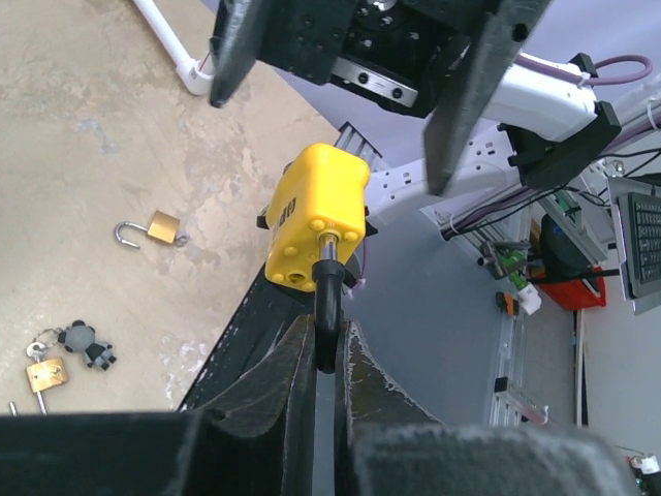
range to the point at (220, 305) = 23 inches.
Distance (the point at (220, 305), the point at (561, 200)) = 42 inches.
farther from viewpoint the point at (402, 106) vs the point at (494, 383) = The point at (494, 383).
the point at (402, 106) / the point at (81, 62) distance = 21 inches.
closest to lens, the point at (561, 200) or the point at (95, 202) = The point at (95, 202).
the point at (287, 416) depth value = 3 inches.
